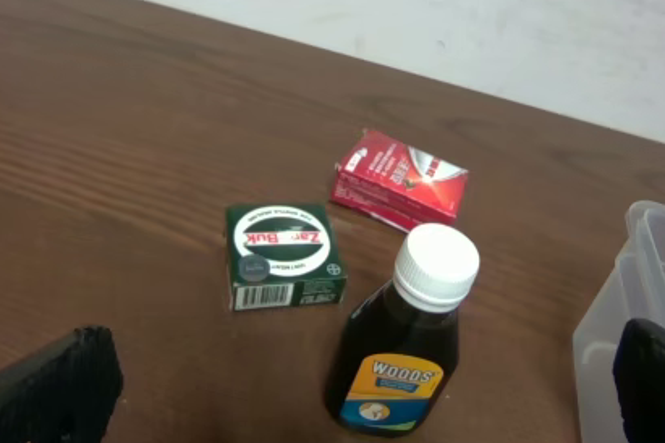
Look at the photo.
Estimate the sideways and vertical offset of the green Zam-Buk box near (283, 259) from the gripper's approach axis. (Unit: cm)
Left by 3.9 cm, down by 10.4 cm
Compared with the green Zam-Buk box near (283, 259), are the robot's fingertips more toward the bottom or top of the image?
Bottom
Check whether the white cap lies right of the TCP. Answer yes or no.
Yes
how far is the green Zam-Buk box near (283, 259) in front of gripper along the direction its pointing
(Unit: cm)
Approximately 16.9 cm
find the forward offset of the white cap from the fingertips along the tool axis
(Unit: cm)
Approximately 8.9 cm
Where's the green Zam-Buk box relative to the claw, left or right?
Left
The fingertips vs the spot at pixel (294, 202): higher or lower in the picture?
Lower
